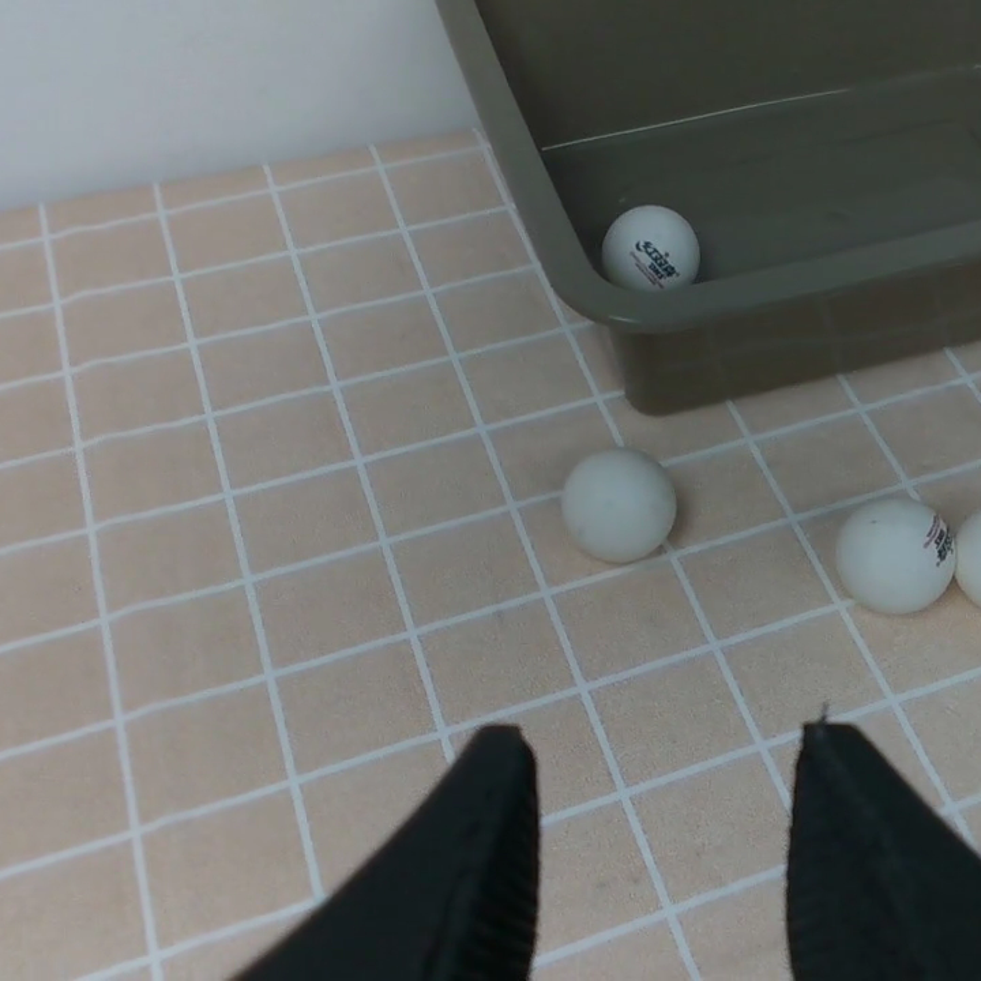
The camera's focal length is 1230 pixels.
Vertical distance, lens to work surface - 36.8 cm
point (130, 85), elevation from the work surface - 4.4 cm
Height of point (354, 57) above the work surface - 4.0 cm
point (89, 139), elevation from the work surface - 2.1 cm
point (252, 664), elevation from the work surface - 0.0 cm
